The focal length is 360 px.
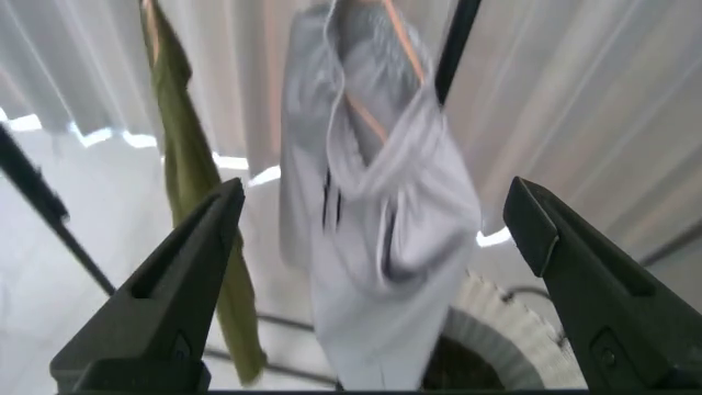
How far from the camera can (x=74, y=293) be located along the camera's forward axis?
1.104m

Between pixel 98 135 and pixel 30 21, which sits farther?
pixel 98 135

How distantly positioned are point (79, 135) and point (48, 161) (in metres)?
0.182

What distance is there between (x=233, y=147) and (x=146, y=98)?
37.7cm

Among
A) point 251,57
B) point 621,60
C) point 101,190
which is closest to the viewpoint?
point 621,60

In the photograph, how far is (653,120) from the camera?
1.064 m

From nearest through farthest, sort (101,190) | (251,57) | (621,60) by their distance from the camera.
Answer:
1. (621,60)
2. (251,57)
3. (101,190)

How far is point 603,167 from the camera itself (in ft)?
3.991

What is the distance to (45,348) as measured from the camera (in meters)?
0.990

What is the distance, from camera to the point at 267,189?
4.967 feet

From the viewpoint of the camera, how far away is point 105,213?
1315 millimetres

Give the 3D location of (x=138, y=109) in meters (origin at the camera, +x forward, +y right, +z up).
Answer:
(1.501, -0.902, 0.363)

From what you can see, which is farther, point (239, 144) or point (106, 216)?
point (239, 144)

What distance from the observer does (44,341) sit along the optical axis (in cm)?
100.2

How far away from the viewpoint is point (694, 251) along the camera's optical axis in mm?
1163

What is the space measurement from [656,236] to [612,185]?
33.8cm

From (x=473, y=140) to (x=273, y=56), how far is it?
28.94 inches

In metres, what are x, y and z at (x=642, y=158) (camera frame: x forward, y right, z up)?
(1.170, 0.979, 0.118)

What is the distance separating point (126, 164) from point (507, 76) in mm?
1500

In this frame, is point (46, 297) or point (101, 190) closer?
point (46, 297)

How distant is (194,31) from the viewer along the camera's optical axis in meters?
1.154

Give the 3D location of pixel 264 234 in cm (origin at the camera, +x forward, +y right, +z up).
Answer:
(135.8, -32.5, -15.3)

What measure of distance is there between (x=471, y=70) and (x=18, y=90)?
1.834 metres
